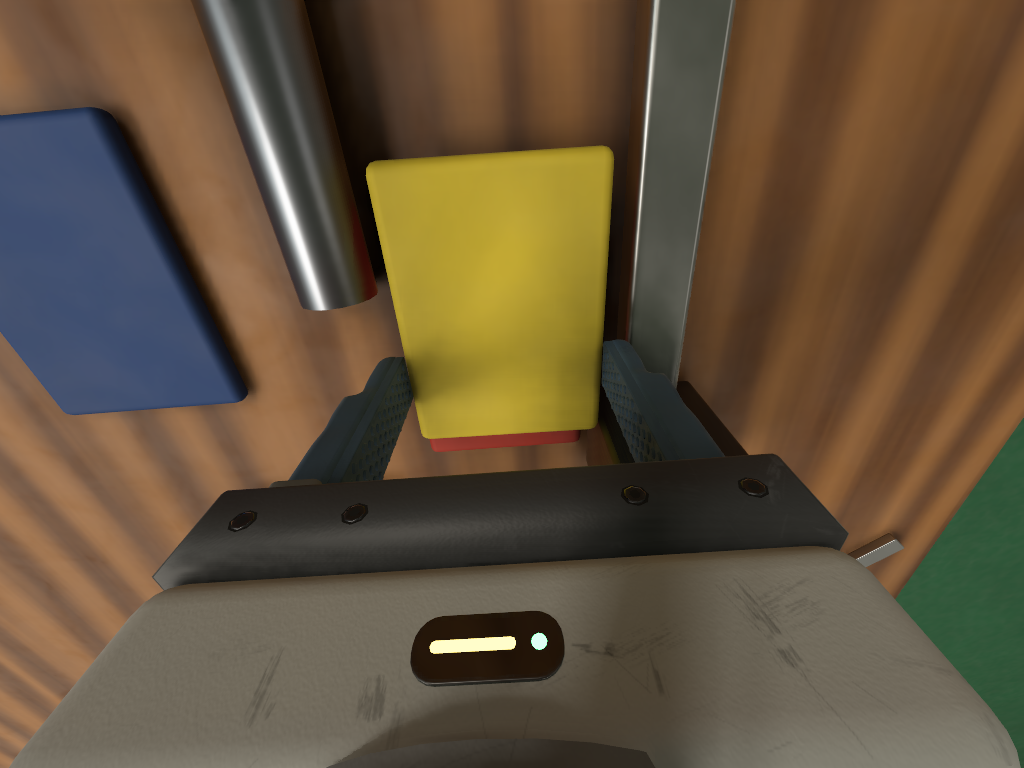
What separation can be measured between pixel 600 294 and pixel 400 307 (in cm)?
7.4

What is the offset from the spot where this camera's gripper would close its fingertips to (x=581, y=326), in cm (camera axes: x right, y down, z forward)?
(2.9, -1.6, -1.4)

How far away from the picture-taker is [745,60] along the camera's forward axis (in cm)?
13.6

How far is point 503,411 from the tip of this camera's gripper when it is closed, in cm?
1.8

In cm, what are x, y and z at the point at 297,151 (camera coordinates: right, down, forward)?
(-6.7, -7.3, 12.3)

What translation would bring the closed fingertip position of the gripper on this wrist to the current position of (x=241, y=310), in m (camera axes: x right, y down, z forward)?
(-0.119, -0.027, 0.014)

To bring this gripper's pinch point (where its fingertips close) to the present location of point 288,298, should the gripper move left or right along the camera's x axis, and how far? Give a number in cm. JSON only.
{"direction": "left", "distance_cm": 9.7}

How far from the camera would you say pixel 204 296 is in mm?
174

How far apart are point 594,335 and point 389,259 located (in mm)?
80

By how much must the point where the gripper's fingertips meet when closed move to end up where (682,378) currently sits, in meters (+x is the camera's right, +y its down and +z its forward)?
(0.089, 0.003, 0.036)

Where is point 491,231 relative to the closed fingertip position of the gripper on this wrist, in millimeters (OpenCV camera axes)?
(-4, -45, -32)

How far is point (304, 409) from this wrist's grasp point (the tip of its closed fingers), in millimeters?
115

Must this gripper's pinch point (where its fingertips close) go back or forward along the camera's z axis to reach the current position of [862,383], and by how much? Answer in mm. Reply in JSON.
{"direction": "forward", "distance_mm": 39}

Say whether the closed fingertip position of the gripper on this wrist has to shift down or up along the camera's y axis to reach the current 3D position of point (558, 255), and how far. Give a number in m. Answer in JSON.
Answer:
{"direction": "up", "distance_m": 0.039}

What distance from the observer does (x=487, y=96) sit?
13.9 centimetres

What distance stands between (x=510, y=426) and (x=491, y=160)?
0.10m

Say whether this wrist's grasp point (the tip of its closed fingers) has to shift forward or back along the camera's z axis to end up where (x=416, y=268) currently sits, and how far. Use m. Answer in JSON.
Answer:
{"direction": "back", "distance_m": 0.026}

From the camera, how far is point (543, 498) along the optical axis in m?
0.07

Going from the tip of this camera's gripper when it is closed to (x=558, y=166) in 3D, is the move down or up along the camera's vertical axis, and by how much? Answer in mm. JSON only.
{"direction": "up", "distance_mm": 62}

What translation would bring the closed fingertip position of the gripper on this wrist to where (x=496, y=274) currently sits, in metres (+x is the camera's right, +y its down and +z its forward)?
(-0.003, -0.033, -0.024)
